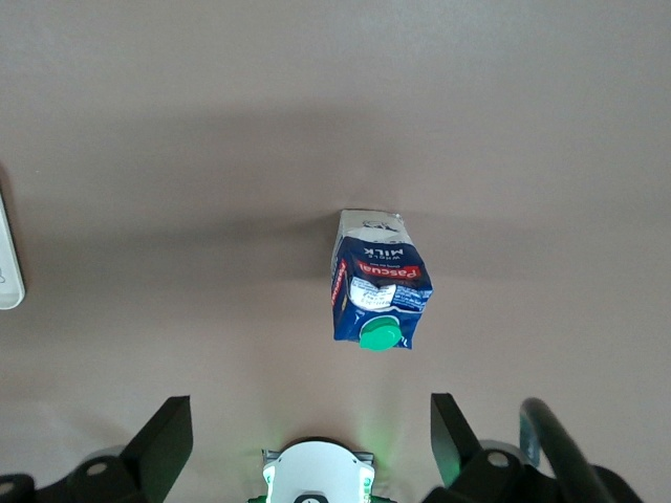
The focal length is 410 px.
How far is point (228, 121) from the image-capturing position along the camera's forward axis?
45.5 cm

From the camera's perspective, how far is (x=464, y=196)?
48.2 centimetres

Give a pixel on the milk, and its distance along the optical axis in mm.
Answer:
[379, 288], 311 mm

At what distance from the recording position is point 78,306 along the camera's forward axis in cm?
56.9

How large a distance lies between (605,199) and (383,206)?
263 millimetres

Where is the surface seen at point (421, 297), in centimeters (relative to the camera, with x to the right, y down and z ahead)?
(6.4, 3.4, 31.2)

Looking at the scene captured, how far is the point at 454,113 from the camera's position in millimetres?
442

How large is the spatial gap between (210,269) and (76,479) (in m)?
0.450

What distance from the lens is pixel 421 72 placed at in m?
0.426

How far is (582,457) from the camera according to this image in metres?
0.103

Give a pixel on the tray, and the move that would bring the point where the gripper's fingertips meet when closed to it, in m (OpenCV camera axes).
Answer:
(8,263), offset (-0.426, -0.046, 0.370)

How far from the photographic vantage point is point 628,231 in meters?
0.492

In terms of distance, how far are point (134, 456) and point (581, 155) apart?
0.507 metres

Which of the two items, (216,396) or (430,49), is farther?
(216,396)

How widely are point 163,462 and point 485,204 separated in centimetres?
44.6

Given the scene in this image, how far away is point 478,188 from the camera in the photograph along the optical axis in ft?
1.564

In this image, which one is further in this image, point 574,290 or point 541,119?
point 574,290

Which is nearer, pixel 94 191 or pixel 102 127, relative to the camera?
pixel 102 127

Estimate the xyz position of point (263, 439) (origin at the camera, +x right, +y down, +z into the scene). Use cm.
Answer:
(-12.3, 31.0, 67.2)
